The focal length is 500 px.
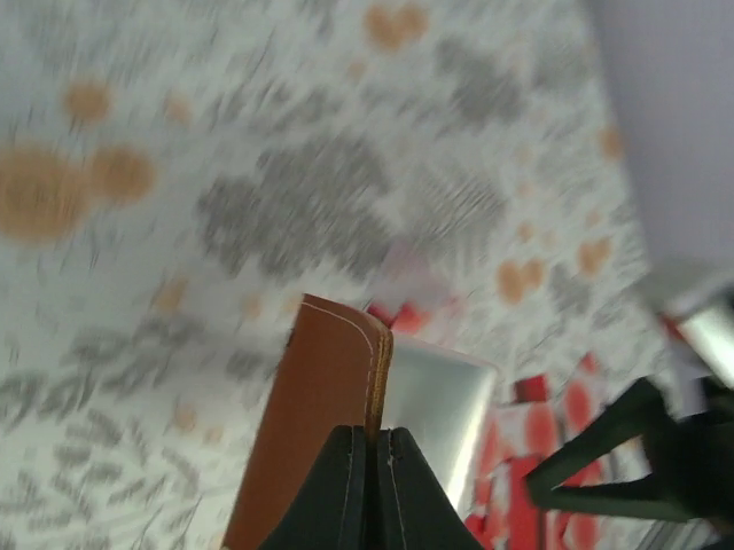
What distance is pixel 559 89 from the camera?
1.812 feet

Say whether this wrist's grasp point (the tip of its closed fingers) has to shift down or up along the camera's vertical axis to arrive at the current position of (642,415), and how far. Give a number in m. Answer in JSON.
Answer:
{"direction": "down", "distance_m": 0.028}

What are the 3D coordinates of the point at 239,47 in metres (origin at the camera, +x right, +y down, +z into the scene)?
(-0.079, -0.141, 0.305)

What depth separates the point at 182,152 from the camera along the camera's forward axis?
0.274m

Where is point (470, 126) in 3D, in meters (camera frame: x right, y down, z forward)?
(0.092, -0.132, 0.442)

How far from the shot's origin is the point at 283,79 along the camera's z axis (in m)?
0.323

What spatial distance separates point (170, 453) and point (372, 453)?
199 mm

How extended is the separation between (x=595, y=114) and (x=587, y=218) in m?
0.144

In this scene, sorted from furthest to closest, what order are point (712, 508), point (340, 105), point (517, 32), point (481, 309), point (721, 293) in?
1. point (517, 32)
2. point (481, 309)
3. point (340, 105)
4. point (712, 508)
5. point (721, 293)

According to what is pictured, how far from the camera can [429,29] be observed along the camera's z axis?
16.68 inches

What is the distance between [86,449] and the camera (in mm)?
227

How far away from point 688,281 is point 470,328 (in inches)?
9.24

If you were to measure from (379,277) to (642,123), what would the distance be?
1.699 feet

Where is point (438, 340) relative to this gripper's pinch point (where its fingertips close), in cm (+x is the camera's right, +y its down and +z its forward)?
(5.3, 1.6, 28.1)

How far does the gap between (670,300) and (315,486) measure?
0.159m

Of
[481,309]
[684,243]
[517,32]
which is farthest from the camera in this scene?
[684,243]

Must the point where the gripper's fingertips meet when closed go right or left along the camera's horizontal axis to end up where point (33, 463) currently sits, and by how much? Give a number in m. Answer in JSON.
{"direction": "left", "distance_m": 0.147}

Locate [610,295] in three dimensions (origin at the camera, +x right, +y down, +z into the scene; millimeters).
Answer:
(277, 23, 564)

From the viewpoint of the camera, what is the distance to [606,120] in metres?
0.617

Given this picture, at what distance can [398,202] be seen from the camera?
1.223 ft

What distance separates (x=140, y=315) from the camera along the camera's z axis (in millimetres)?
249

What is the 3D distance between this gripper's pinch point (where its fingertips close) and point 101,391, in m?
0.189

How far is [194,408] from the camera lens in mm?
260

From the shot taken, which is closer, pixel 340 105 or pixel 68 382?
pixel 68 382

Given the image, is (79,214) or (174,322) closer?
(79,214)

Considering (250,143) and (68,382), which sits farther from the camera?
(250,143)

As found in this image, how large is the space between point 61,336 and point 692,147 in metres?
0.708
